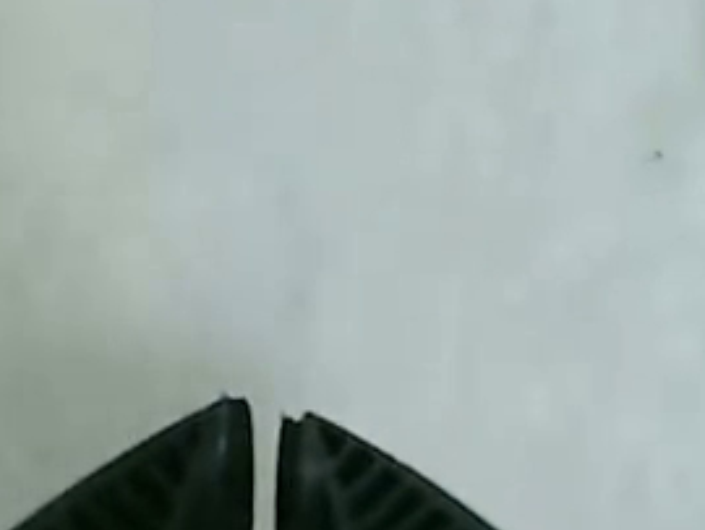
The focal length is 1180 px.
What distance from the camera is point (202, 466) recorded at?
11.7cm

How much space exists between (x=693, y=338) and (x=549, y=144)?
0.094 feet

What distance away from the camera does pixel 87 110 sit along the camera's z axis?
15.0 centimetres

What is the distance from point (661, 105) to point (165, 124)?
6.2 centimetres

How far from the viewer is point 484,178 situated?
146 mm

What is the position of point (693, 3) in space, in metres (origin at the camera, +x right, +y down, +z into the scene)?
(0.042, -0.032, 0.149)

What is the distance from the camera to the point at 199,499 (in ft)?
0.37

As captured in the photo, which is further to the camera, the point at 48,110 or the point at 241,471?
the point at 48,110

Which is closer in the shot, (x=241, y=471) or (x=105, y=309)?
(x=241, y=471)

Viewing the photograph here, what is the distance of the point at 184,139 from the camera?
5.87 inches

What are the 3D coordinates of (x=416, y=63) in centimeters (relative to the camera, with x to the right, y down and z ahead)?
(0.8, -2.5, 15.0)

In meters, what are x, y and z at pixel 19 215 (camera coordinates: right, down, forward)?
(-0.042, -0.006, 0.148)

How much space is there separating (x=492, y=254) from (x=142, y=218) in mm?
44

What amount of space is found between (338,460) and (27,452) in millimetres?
45

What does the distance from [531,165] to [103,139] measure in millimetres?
54

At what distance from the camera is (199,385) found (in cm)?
14.3

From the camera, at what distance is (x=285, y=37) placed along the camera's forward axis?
15.1 cm

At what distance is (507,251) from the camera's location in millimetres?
145

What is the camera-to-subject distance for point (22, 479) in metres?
0.14
